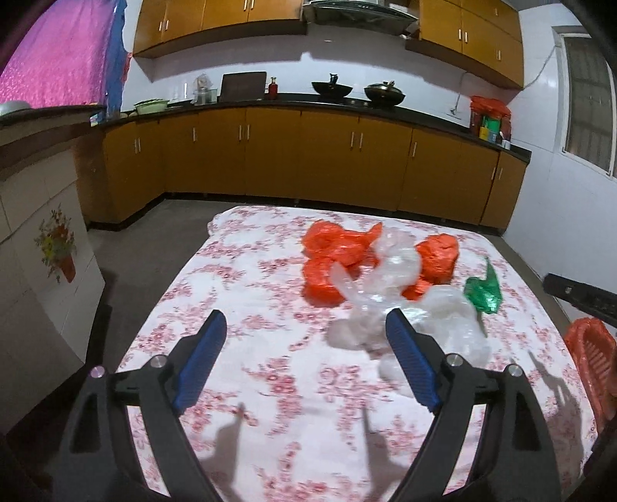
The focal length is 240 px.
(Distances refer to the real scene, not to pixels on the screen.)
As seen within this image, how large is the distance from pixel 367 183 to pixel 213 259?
1.461 meters

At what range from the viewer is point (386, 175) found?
1.511 meters

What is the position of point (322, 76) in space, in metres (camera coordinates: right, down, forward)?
(0.127, -1.486, 1.596)

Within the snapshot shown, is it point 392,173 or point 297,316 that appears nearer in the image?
point 297,316

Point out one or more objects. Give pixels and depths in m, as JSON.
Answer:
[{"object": "dark counter", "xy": [309, 103], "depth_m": 1.302}, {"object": "red bottle", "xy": [273, 88], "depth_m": 1.630}]

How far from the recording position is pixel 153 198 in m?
1.551

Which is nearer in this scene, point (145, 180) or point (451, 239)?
point (451, 239)

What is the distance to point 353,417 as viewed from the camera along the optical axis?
0.466 ft

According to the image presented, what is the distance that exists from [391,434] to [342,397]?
49 mm

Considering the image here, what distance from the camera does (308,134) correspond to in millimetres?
1414

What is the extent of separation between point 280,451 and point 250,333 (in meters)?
0.111

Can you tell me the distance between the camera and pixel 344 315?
0.756ft

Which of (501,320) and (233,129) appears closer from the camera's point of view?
(501,320)

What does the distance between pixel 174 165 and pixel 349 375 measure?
6.316 ft

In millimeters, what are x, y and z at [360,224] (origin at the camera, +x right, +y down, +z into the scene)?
(93, -48, 404)

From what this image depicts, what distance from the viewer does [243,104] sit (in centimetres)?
132.3

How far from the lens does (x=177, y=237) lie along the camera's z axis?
126.4 cm

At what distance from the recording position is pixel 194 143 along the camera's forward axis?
1470 mm
